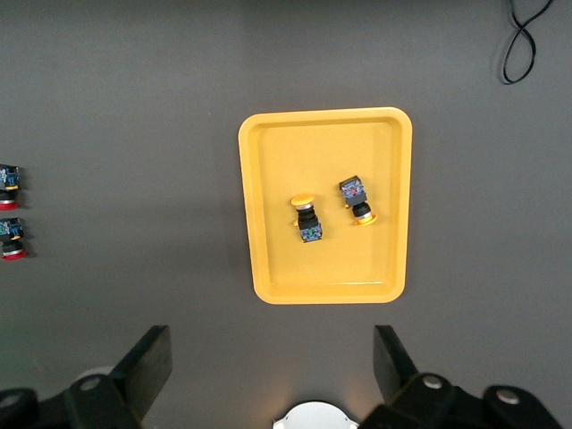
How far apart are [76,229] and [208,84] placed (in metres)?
0.373

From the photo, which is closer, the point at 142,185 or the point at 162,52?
the point at 162,52

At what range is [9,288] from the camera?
70.1 centimetres

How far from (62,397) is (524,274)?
698 mm

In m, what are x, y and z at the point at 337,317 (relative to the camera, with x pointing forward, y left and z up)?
(0.662, -0.093, -0.195)

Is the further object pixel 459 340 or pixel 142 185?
pixel 459 340

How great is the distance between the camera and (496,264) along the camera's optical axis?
60.3 centimetres

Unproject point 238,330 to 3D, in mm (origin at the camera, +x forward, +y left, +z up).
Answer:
(688, 101, -228)

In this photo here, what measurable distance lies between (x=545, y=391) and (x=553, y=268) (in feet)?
0.879

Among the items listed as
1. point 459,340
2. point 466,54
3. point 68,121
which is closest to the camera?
point 466,54

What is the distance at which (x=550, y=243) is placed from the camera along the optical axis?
1.917ft

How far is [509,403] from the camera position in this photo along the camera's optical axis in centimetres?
9.2

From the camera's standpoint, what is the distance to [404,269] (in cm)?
59.2

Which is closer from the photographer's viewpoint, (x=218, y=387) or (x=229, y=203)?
(x=229, y=203)

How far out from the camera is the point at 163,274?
0.662 metres

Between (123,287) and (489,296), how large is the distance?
0.692 meters

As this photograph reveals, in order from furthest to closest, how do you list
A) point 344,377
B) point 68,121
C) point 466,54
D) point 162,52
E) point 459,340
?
1. point 344,377
2. point 459,340
3. point 68,121
4. point 162,52
5. point 466,54

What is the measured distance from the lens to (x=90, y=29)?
537mm

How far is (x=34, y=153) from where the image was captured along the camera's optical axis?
0.607 m

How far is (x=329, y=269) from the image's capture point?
2.064 feet

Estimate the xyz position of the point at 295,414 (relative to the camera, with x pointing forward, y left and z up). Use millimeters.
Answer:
(714, -14, -413)

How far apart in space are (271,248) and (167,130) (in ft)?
0.881

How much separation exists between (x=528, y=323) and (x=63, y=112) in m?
0.910
